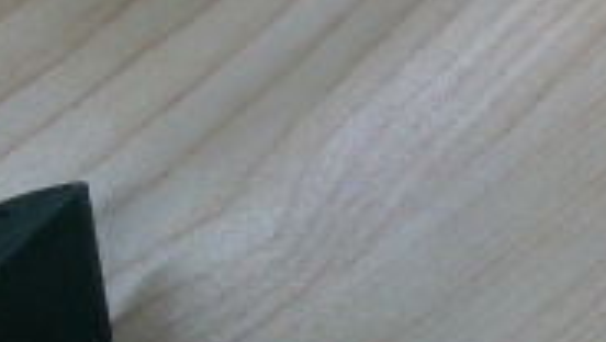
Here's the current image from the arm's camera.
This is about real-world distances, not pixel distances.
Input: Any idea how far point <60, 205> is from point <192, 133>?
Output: I get 4.1 cm.
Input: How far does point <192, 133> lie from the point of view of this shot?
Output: Point <192, 133> sits about 12.3 cm away.
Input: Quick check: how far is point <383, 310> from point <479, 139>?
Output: Best guess: 3.3 cm.
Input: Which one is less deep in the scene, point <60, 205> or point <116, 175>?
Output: The closer one is point <60, 205>.
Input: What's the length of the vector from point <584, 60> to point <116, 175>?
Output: They're about 8.2 cm apart.
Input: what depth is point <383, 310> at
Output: Close to 10.5 cm.
